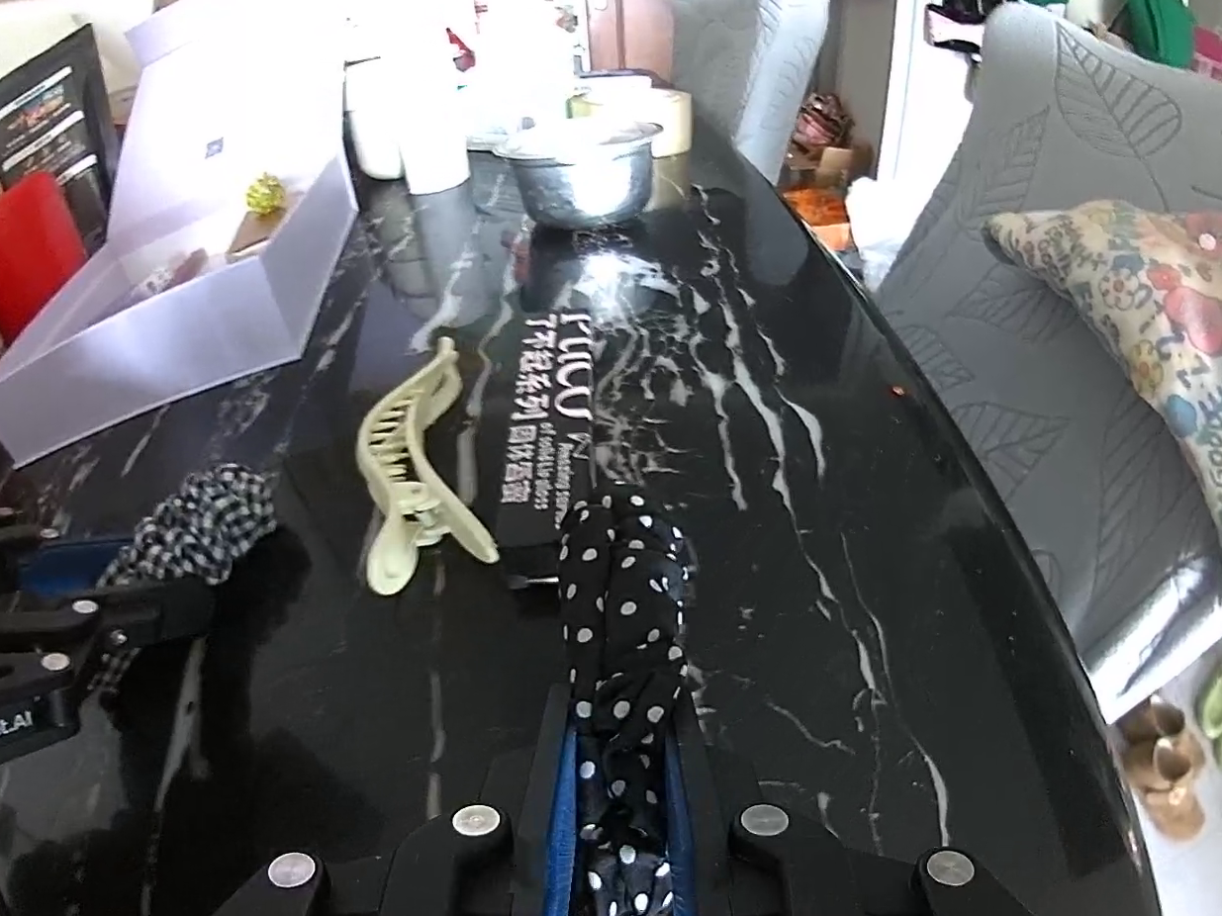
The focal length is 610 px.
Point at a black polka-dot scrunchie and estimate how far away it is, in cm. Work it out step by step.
Location: (623, 577)
Opposite edges: (571, 703), (675, 706)
Size in pixels = √((675 - 571)² + (706 - 703)²) = 104 px
Physical size ≈ 1.9 cm
Depth = focal length · physical size / size in pixels = 610 · 1.9 / 104 = 11.1 cm
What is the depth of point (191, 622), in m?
0.151
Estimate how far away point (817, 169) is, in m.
1.804
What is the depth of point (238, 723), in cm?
14.2
